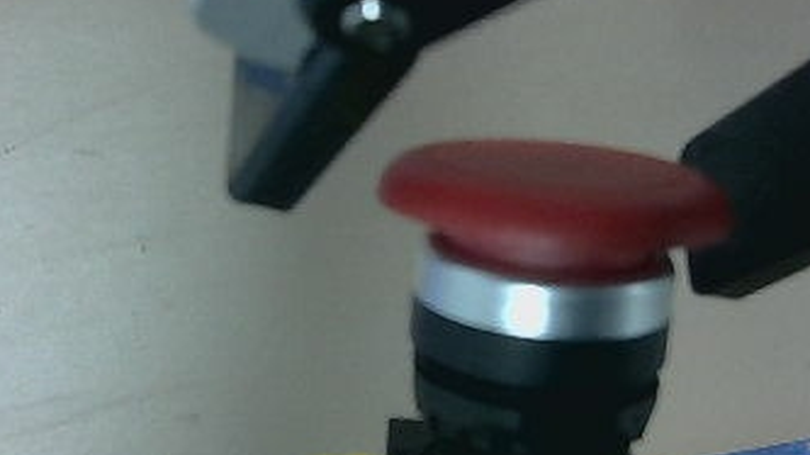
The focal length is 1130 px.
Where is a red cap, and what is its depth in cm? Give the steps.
Pixel: (558, 212)
Opposite edges: (382, 201), (731, 222)
Size in the image = sqrt((731 - 382)^2 + (222 - 201)^2) = 350 px
Real size: about 4.4 cm
Distance = focal length * real size / size in the image = 1130 * 4.4 / 350 = 14.2 cm
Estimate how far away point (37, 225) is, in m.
0.421
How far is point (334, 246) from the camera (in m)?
0.432
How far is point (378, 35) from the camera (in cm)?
9.3
